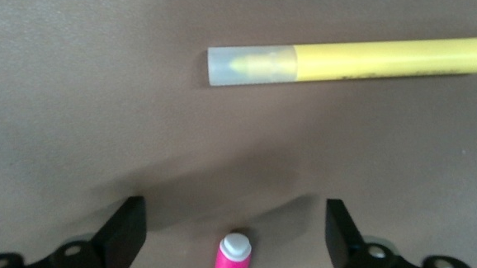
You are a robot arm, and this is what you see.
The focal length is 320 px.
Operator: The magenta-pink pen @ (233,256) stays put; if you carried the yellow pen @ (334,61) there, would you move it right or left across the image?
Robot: Left
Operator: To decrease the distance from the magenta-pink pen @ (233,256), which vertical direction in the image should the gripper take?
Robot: Down
